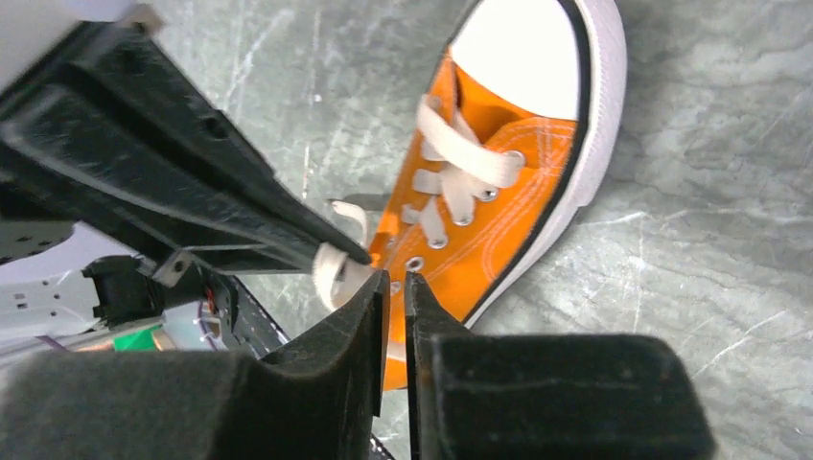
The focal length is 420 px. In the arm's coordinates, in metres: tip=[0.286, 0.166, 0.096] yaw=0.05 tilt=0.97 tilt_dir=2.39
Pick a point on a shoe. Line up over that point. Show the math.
Shoe: pixel (503, 168)
Where the gripper would land: (490, 248)
Offset right in the picture: about 0.018 m
Offset up in the picture: about 0.039 m
Picture right, in the arm's axes = (cos(yaw), sin(yaw)) = (cos(0.05), sin(0.05)) = (0.999, 0.050)
Picture up, in the arm's axes = (-sin(yaw), cos(yaw)) = (-0.050, 0.999)
Move = offset right * picture right + offset up * picture up = 0.018 * (0.999, 0.050) + 0.039 * (-0.050, 0.999) = (0.016, 0.040) m
Target = tip + move = (0.286, 0.166) + (0.016, 0.040) = (0.302, 0.206) m
Distance to move = sqrt(0.016^2 + 0.040^2) = 0.043 m
Already lined up (within 0.02 m)? 0.043 >= 0.02, so no
